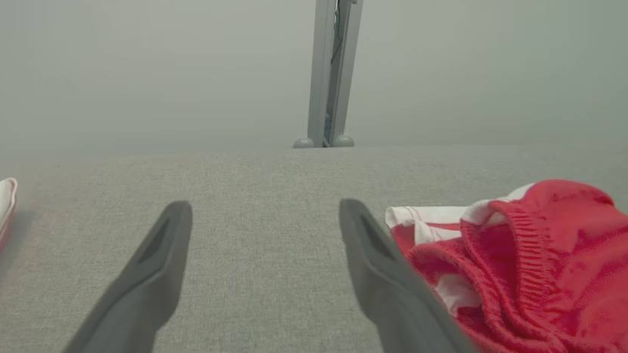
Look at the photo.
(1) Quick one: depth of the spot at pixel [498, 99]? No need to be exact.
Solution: Approximately 71 cm.
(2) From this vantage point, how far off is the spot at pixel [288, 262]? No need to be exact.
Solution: Approximately 24 cm.
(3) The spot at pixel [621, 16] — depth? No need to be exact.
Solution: Approximately 65 cm.
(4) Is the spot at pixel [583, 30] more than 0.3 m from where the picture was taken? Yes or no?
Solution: Yes.
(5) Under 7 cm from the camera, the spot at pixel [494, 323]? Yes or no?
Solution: No.
